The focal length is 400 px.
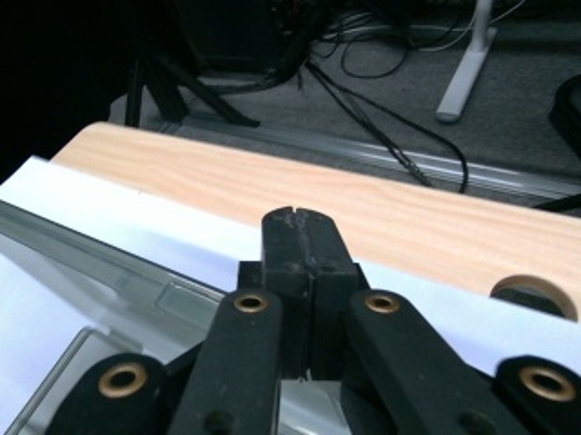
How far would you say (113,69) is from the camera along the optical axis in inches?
56.97

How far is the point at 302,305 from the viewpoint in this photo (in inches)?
3.07

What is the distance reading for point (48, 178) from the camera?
438mm

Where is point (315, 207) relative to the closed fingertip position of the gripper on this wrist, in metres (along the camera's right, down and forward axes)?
(0.021, -0.015, 0.251)

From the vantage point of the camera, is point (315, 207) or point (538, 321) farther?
point (315, 207)

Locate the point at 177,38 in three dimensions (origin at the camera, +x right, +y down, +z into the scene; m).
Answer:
(-0.412, -0.649, 1.399)

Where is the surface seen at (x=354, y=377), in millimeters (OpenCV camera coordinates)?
(12, 29, 73)

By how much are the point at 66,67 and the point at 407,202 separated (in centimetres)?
130.5

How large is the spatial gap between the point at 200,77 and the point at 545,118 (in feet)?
4.181

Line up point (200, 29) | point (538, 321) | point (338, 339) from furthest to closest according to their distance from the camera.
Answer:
1. point (200, 29)
2. point (538, 321)
3. point (338, 339)

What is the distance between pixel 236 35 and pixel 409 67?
2.088 ft

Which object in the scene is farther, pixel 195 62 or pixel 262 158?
pixel 195 62

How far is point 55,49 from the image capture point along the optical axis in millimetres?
1181

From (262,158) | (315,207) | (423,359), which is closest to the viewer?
(423,359)

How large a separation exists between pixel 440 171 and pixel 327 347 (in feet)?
3.806

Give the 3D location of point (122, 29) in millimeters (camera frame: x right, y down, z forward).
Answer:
(-544, -609, 1233)

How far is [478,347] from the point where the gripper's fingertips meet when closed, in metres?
0.186

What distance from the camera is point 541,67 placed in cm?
133.2

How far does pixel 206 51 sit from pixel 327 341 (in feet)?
5.073

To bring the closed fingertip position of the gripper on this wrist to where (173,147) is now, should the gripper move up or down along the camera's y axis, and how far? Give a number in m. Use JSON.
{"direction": "up", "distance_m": 0.089}

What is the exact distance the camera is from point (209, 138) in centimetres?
146.5

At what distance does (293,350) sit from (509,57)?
1618 millimetres

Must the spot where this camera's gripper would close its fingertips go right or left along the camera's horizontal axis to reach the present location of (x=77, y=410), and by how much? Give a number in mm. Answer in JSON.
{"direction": "left", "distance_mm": 27}

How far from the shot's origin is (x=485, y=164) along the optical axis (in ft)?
3.752

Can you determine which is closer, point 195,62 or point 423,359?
point 423,359

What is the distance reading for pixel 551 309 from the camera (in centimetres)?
28.9

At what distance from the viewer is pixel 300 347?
8.0 centimetres
